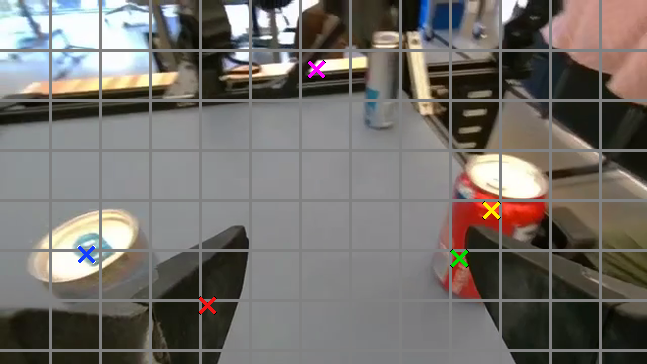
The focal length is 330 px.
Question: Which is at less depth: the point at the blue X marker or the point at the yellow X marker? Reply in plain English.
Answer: The point at the blue X marker is closer to the camera.

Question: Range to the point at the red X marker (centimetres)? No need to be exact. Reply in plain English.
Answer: 8 cm or so.

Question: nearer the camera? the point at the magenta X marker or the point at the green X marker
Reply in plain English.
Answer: It's the point at the green X marker.

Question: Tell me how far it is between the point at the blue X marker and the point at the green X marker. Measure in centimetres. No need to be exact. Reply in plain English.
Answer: I'd say 26 cm.

